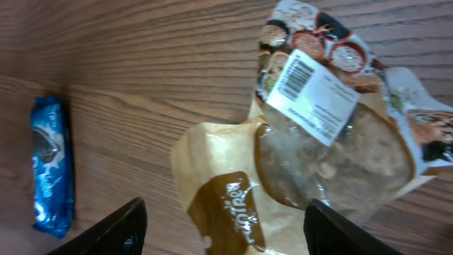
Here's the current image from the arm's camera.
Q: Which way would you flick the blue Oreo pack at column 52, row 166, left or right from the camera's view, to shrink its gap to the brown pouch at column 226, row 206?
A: Right.
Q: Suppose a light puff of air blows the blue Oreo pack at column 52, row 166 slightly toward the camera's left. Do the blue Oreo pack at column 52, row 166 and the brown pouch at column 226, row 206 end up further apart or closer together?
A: Further apart.
